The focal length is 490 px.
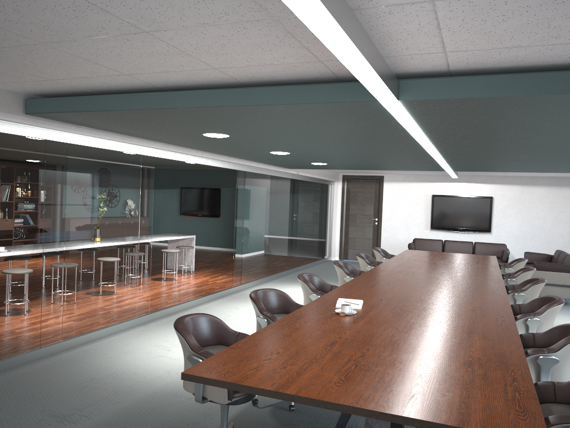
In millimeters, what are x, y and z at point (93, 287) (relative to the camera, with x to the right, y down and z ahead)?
(-1862, 711, 4793)

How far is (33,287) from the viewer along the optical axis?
415 centimetres

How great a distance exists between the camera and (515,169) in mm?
7238

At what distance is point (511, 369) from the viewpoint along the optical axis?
7.46ft

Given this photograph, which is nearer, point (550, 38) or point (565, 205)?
point (550, 38)

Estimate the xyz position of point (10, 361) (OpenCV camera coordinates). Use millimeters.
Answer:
(-2198, 1185, 3958)

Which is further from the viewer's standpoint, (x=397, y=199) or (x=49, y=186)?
(x=397, y=199)

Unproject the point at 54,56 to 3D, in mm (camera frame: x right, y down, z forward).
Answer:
(-1283, -877, 2745)

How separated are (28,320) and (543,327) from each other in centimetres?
414

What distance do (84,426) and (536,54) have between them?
129 inches

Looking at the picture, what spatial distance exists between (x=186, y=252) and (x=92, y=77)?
21.0 ft

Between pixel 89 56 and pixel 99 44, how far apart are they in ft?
0.89

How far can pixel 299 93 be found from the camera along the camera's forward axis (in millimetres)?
3009

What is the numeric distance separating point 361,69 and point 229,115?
1582mm

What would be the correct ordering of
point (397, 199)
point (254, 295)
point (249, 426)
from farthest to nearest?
point (397, 199)
point (254, 295)
point (249, 426)

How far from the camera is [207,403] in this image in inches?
137

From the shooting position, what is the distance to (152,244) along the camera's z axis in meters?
14.4

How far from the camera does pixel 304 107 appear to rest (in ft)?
10.2

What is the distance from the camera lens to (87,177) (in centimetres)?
465

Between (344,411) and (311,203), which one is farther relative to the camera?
(311,203)

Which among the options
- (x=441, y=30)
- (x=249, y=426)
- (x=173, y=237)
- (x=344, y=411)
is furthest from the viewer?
(x=173, y=237)

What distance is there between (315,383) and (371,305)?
167 centimetres

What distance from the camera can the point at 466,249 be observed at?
10552 millimetres
